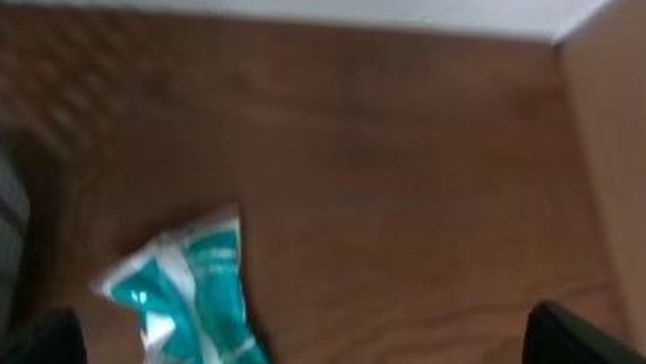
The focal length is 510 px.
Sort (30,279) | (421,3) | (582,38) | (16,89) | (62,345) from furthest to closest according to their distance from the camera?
(582,38) > (421,3) > (16,89) > (30,279) > (62,345)

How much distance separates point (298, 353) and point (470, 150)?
0.259 meters

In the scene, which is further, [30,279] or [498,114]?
[498,114]

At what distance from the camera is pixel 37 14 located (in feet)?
1.488

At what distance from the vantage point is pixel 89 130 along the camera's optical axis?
43.7 centimetres

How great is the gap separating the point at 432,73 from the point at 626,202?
0.771ft

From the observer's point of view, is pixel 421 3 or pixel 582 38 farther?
pixel 582 38

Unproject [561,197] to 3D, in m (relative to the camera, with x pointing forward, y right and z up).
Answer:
(0.529, 0.248, -0.016)

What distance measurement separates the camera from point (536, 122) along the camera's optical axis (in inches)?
21.59

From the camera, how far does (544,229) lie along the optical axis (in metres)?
0.513

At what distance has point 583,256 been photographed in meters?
0.515

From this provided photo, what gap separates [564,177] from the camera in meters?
0.536

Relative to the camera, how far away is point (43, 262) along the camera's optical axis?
0.402 m

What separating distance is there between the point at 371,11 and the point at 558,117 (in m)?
0.238

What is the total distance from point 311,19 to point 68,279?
1.073ft

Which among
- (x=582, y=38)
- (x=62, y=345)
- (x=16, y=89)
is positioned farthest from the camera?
(x=582, y=38)

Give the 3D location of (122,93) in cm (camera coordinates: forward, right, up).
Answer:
(45.2, -17.9, 7.9)

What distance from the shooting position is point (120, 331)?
0.401 metres

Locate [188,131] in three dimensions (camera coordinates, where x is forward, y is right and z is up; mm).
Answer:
(457, -120, 46)

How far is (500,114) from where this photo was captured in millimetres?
540

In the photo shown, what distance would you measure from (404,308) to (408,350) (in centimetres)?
3.6

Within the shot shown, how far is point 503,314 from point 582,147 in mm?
212

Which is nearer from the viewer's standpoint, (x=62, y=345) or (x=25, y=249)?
(x=62, y=345)
